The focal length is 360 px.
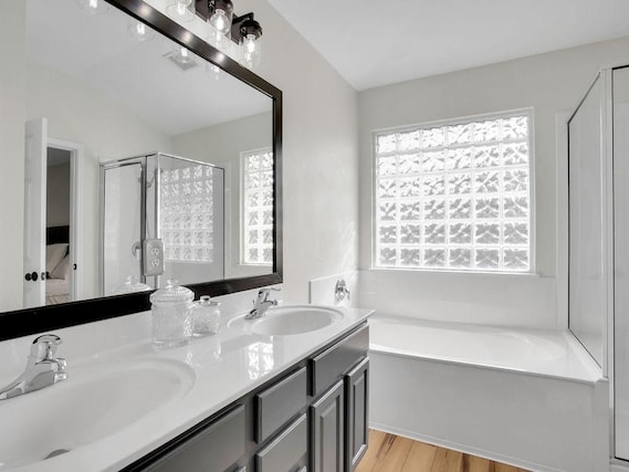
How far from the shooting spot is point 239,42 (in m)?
1.64

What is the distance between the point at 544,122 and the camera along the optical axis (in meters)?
2.65

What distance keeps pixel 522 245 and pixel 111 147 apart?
9.05 ft

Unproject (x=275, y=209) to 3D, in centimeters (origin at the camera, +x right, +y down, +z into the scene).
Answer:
(-21, -14, 195)

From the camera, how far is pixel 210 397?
0.79 meters

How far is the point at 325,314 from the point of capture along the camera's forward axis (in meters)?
1.73

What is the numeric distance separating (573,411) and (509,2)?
7.18ft

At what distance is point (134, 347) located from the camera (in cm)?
112

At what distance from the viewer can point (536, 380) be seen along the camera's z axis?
1.87 metres

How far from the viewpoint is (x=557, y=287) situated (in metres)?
2.60

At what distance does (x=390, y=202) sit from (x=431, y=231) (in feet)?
1.41

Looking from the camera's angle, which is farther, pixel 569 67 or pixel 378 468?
pixel 569 67

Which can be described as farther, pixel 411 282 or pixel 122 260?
pixel 411 282

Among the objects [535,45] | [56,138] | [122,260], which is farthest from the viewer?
[535,45]

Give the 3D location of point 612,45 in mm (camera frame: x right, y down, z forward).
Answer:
(2004, -1278, 2462)

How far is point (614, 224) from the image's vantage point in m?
1.76

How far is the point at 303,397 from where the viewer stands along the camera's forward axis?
1.16 metres

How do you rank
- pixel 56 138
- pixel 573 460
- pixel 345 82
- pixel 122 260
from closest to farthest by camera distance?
pixel 56 138
pixel 122 260
pixel 573 460
pixel 345 82

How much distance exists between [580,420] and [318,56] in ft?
8.52

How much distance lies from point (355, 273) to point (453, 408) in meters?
1.36

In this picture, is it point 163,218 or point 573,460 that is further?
point 573,460

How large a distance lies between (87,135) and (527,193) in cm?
281

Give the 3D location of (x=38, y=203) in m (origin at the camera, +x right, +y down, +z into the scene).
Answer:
(-0.74, -0.09, 0.94)
